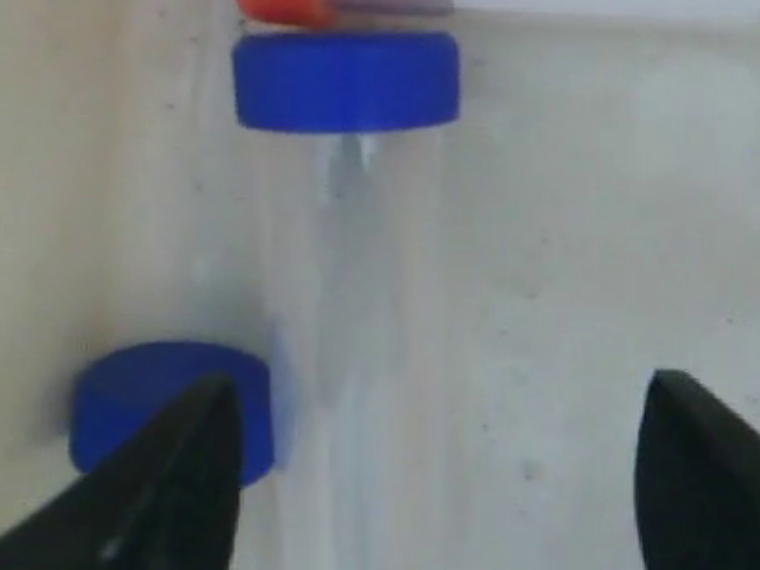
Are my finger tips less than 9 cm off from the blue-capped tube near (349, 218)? Yes.
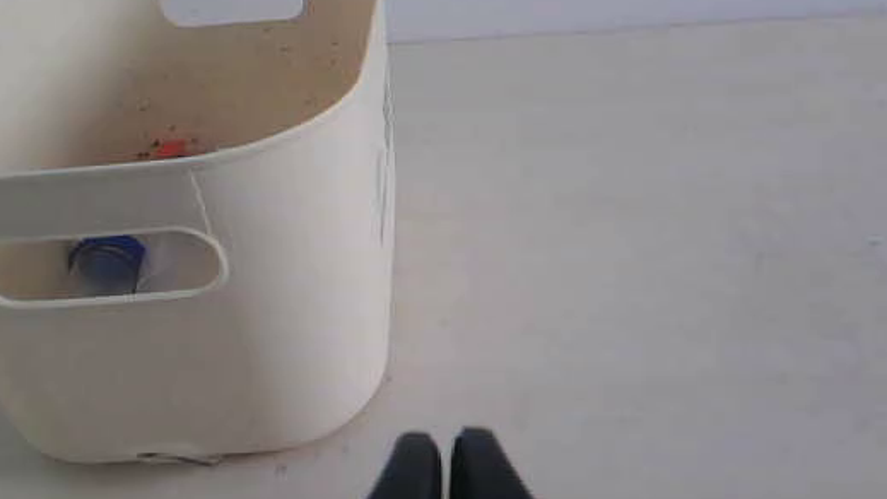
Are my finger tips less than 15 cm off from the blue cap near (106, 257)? No.
